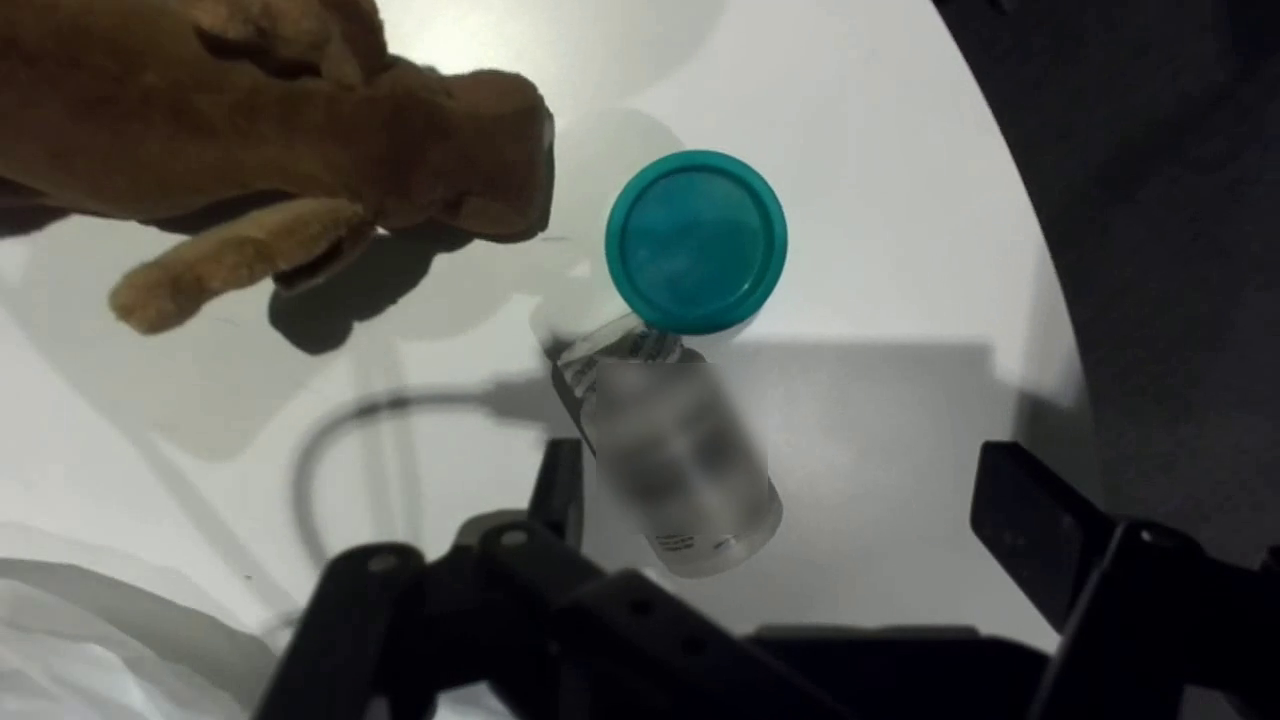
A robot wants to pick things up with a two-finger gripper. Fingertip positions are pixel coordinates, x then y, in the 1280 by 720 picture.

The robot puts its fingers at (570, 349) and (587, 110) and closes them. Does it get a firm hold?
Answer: No

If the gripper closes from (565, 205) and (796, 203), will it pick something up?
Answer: Yes

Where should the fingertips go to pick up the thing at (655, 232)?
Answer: [[656, 354], [709, 124]]

